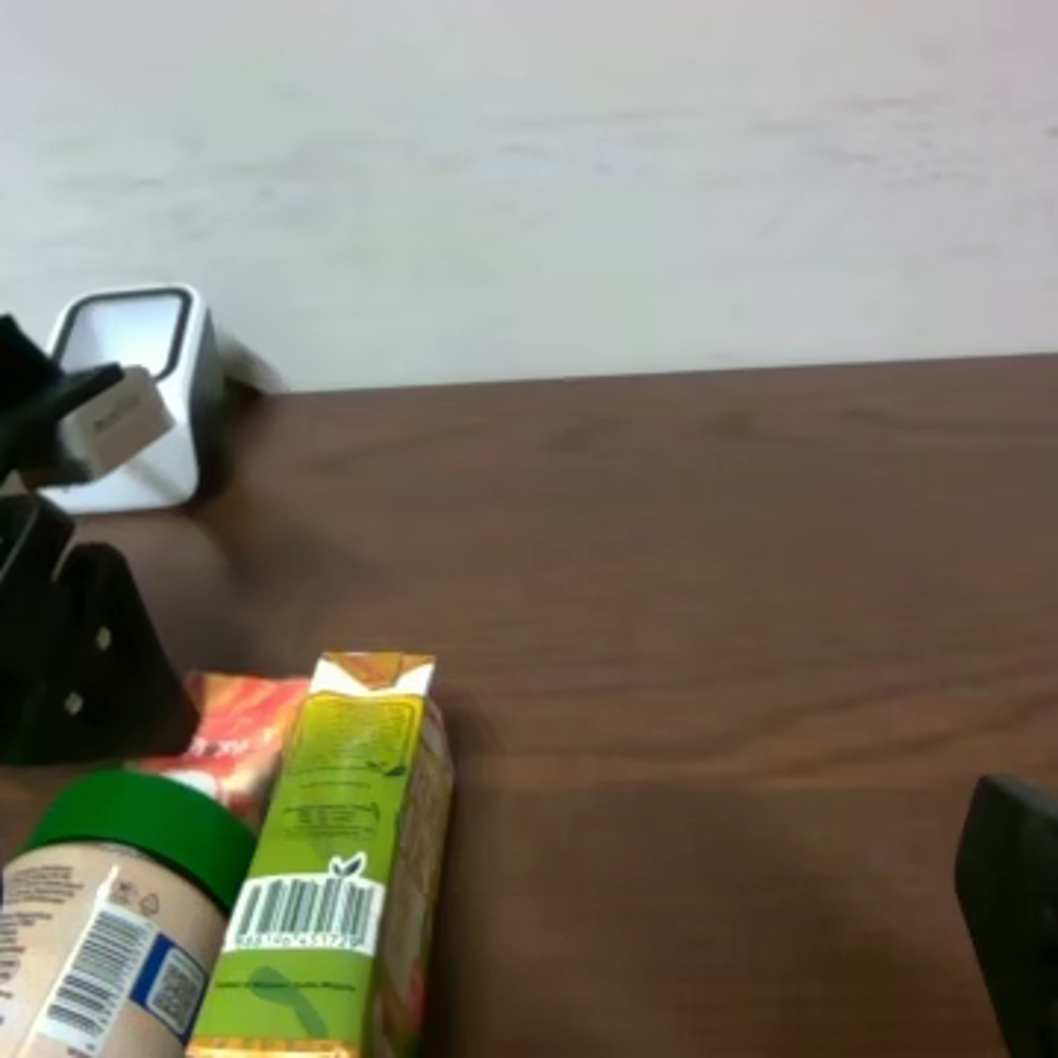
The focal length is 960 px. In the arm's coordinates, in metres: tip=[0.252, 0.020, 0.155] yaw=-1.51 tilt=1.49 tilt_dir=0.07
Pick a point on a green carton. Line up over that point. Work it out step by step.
Green carton: pixel (315, 903)
Spot straight below the gripper: below the image
Offset right in the image ≈ -0.045 m
Offset up in the image ≈ 0.083 m
Image right, in the arm's axes = (cos(yaw), sin(yaw)) = (cos(-1.51), sin(-1.51)) = (0.061, -0.998)
Image up, in the arm's axes = (-sin(yaw), cos(yaw)) = (0.998, 0.061)
Move = offset right × image right + offset up × image up = -0.045 × (0.061, -0.998) + 0.083 × (0.998, 0.061) = (0.080, 0.050) m
Goal = tip + move = (0.252, 0.020) + (0.080, 0.050) = (0.332, 0.070) m
Length of the move = √(0.080² + 0.050²) = 0.094 m
Lined up already (within 0.02 m)? 0.094 ≥ 0.02, so no
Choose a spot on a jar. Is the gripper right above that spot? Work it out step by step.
Jar: pixel (89, 956)
Spot straight below the gripper: below the image
Offset right in the image ≈ -0.092 m
Offset up in the image ≈ 0.067 m
Image right, in the arm's axes = (cos(yaw), sin(yaw)) = (cos(-1.51), sin(-1.51)) = (0.061, -0.998)
Image up, in the arm's axes = (-sin(yaw), cos(yaw)) = (0.998, 0.061)
Move = offset right × image right + offset up × image up = -0.092 × (0.061, -0.998) + 0.067 × (0.998, 0.061) = (0.061, 0.096) m
Goal = tip + move = (0.252, 0.020) + (0.061, 0.096) = (0.313, 0.116) m
Length of the move = √(0.061² + 0.096²) = 0.114 m
Lined up (within 0.02 m)? 0.114 ≥ 0.02, so no
